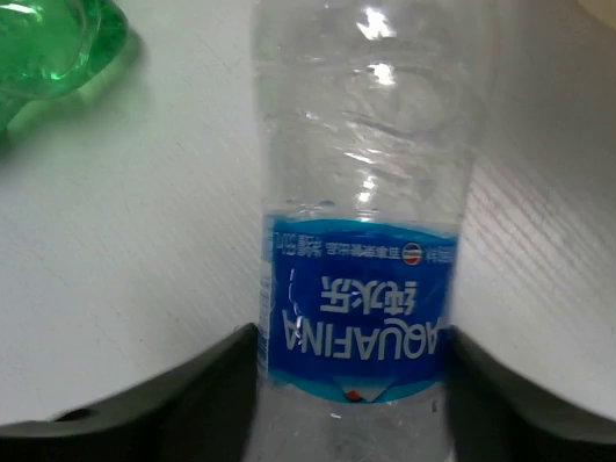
[request] What lateral offset do the fingertips have to make up to be aligned with the green bottle? (Unit: cm)
[reply] left 10.1 centimeters
[request] Question for the scene: gripper goes 6 centimeters ahead in its facing direction — is the green bottle still beyond it? Return a boolean.
[reply] true
[request] Quick sanity check: is the blue-white label closer than 4 centimeters to the end effector tips? Return a boolean.
[reply] true
